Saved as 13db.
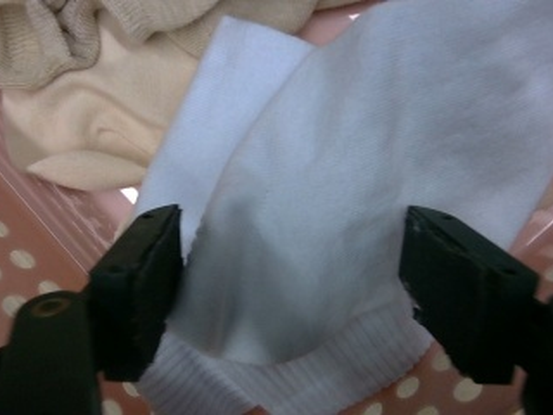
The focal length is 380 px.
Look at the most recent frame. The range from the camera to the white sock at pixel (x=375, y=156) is 9 cm.
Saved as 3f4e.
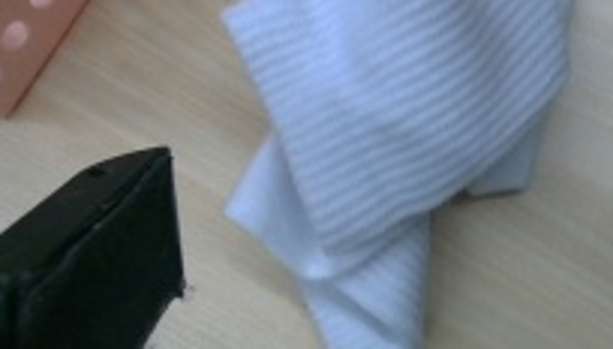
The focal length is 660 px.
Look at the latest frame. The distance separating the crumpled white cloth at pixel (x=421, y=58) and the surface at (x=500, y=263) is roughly 7 cm.
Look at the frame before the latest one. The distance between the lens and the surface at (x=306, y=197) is 9 cm.
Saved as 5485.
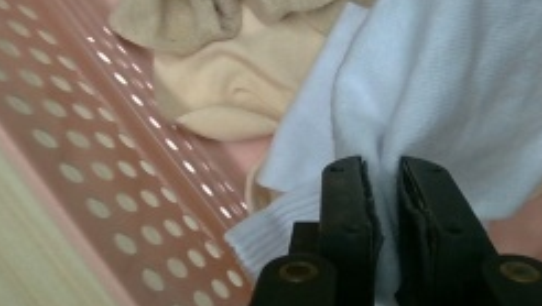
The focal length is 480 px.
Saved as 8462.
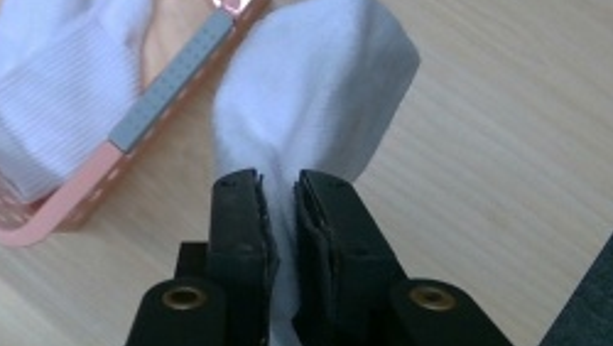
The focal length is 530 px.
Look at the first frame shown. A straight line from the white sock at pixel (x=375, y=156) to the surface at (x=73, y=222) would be 12 cm long.
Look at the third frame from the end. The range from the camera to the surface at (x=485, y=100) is 16 cm.
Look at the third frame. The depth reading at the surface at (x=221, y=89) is 22 cm.
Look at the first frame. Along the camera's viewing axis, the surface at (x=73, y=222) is 15 cm out.
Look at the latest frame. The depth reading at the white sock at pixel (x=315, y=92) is 11 cm.
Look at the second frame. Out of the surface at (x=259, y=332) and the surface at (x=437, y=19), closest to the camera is the surface at (x=437, y=19).
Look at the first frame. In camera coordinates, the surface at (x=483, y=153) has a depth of 10 cm.
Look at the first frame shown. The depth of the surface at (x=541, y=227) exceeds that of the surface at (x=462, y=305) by 7 cm.
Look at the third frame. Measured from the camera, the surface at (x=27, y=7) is 23 cm away.
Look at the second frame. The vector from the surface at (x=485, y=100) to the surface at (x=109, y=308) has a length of 11 cm.
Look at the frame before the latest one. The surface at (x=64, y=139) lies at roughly 18 cm from the camera.
